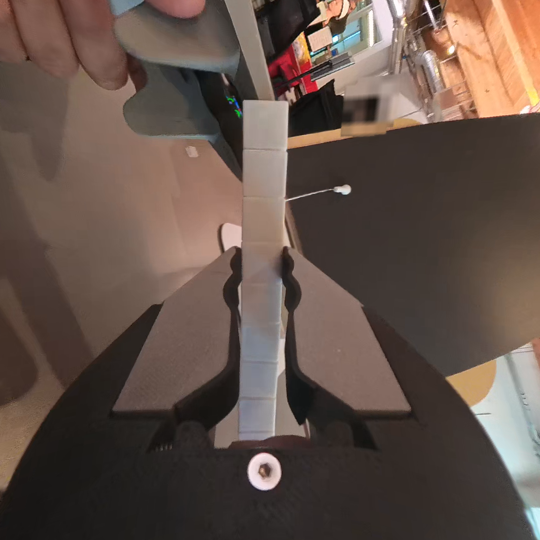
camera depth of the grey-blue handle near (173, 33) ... 12.0cm.
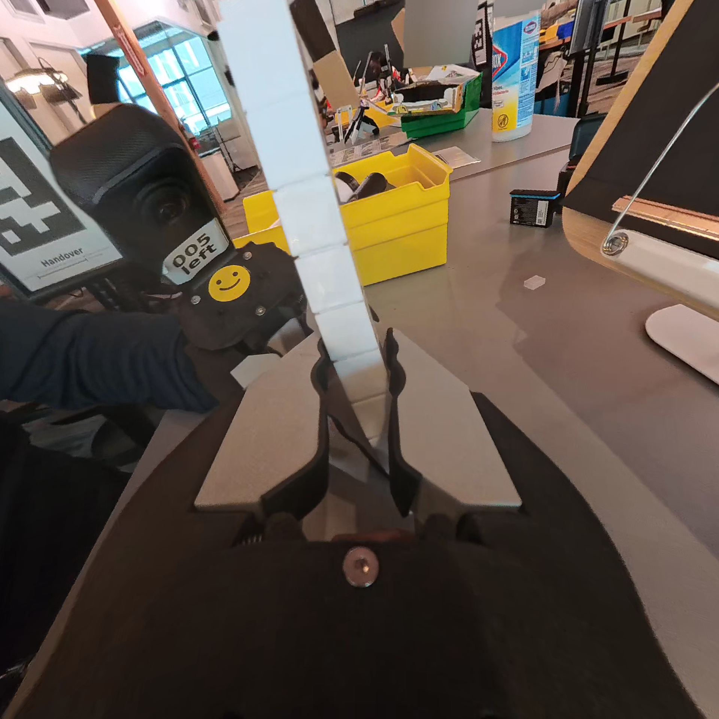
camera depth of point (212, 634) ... 4.2cm.
